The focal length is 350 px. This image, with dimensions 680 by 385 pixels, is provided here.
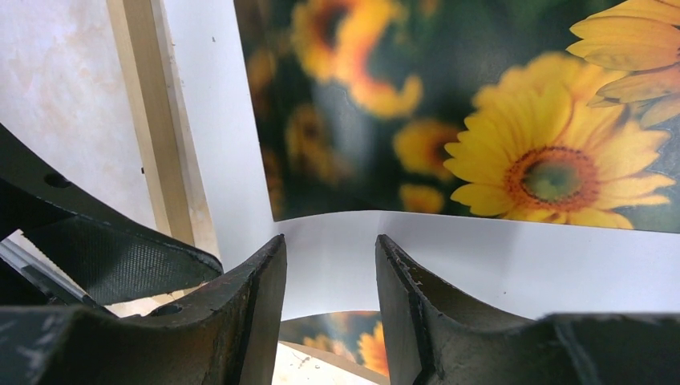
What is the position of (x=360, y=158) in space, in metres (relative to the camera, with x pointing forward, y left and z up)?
(0.144, -0.008, 0.015)

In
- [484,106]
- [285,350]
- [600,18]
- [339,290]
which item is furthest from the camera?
[285,350]

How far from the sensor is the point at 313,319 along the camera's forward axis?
7.59 inches

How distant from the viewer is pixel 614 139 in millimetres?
98

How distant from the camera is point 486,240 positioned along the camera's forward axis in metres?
0.127

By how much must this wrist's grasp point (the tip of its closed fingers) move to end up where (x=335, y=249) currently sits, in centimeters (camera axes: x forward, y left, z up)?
(1.7, -0.2, -0.5)

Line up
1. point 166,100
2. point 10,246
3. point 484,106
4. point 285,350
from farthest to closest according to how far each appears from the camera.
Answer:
1. point 10,246
2. point 285,350
3. point 166,100
4. point 484,106

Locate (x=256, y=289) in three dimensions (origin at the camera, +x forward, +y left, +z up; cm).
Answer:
(9.2, 2.2, -2.5)

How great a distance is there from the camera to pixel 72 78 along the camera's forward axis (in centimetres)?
24.8

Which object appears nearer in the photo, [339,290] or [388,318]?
[388,318]

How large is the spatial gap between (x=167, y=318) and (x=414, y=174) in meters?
0.097

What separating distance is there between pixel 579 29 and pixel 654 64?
0.067ft

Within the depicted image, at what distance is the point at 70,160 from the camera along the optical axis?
0.970 feet

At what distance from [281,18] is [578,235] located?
0.136 meters

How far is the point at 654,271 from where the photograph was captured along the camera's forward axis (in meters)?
0.104

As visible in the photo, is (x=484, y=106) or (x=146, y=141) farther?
(x=146, y=141)

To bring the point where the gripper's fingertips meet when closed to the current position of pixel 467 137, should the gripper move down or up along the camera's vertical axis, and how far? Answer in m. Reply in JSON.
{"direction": "up", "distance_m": 0.040}

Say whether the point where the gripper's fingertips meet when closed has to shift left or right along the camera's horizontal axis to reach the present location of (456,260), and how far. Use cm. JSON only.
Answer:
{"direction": "right", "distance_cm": 5.0}

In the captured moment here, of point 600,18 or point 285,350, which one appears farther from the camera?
point 285,350

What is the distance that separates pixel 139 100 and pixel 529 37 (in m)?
0.189

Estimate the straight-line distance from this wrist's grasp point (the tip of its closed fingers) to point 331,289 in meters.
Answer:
0.039

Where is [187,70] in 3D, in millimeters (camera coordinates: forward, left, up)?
(177, 79, 64)

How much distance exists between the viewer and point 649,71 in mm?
90

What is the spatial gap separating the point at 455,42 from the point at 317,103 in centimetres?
5.9

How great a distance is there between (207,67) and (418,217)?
12.4cm

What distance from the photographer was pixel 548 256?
0.118 m

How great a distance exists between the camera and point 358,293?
16.9 cm
